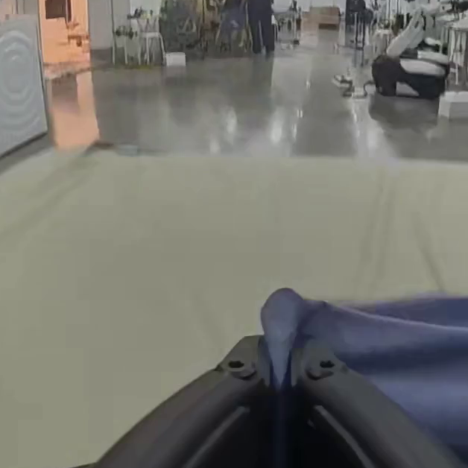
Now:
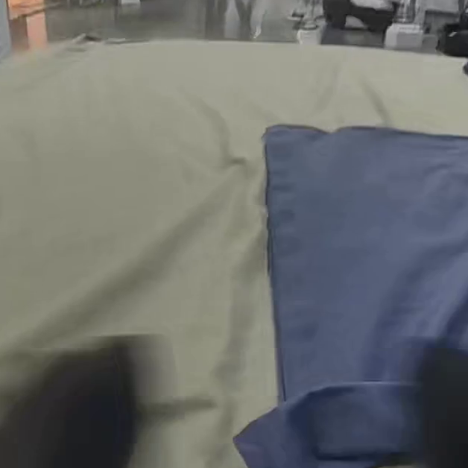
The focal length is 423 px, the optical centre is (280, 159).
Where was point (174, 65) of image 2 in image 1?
[184, 207]
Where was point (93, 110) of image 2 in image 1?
[66, 300]
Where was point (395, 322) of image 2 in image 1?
out of view
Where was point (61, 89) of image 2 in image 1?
[41, 245]
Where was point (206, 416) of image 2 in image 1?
out of view
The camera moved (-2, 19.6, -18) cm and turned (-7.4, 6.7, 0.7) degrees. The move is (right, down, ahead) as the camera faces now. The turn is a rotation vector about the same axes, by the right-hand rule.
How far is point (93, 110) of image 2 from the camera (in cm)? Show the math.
Same point in image 1: (66, 300)
Lens distortion: too large to triangulate
Depth by eye ≈ 62.5 cm
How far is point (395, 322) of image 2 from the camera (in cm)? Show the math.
Same point in image 1: out of view, so can't triangulate
Depth by eye ≈ 27.8 cm
